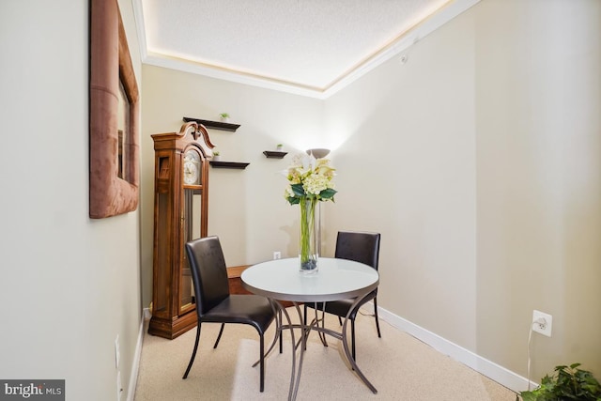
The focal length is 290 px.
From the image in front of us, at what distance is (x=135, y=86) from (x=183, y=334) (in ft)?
6.61

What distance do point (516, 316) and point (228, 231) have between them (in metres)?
2.69

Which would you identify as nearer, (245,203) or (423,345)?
(423,345)

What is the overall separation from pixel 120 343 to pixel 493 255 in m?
2.29

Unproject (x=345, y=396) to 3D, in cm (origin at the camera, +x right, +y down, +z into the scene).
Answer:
(27, 120, 176)

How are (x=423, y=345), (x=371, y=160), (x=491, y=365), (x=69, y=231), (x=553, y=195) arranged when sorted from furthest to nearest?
(x=371, y=160) → (x=423, y=345) → (x=491, y=365) → (x=553, y=195) → (x=69, y=231)

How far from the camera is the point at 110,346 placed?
1217 mm

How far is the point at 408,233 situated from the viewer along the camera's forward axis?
8.59 ft

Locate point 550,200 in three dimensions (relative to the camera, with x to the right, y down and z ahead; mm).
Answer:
(1436, 0, 1654)

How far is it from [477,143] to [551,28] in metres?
0.72

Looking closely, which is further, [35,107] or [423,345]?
[423,345]

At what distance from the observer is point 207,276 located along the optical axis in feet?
6.44

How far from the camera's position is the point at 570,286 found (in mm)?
1575

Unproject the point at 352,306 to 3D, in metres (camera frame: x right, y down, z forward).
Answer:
(0.33, 0.67, 1.81)

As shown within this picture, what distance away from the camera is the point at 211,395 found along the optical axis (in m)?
1.76

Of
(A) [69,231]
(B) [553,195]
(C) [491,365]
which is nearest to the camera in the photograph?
(A) [69,231]

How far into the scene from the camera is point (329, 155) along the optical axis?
3.79 meters

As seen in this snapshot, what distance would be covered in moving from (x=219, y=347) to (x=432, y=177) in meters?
2.23

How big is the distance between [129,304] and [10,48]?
5.66 feet

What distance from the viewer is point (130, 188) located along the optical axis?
147 cm

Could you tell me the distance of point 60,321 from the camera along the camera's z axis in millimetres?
700

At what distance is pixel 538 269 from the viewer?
1708 millimetres

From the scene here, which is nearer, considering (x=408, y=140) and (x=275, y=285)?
(x=275, y=285)
